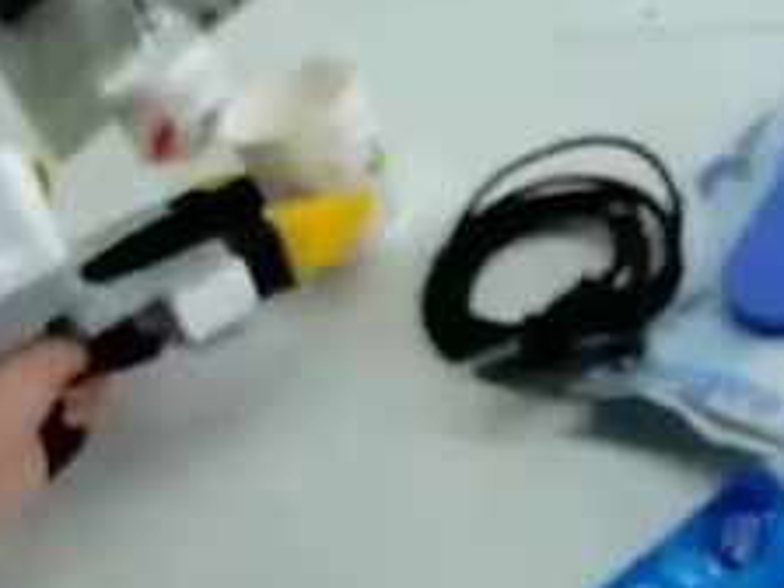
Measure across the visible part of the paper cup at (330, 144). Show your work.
Physical span ≈ 5.7 cm
Endpoints: (253, 175), (377, 126)
Span in pixels = √((377 − 253)² + (175 − 126)²) = 133 px
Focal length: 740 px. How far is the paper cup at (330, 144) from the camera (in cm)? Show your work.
Depth = focal length × physical span / span in pixels = 740 × 5.7 / 133 = 31.7 cm
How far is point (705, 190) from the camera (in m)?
0.276
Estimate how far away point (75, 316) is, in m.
0.258
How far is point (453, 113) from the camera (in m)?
0.423
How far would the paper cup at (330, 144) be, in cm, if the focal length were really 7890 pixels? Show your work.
Depth = focal length × physical span / span in pixels = 7890 × 5.7 / 133 = 338.1 cm
